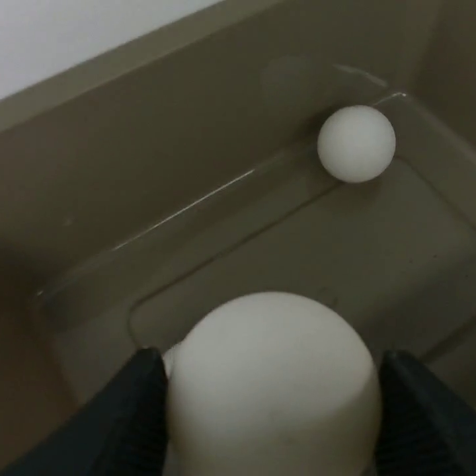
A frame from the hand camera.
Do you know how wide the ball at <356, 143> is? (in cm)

4.0 centimeters.

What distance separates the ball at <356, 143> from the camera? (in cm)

30.2 centimeters.

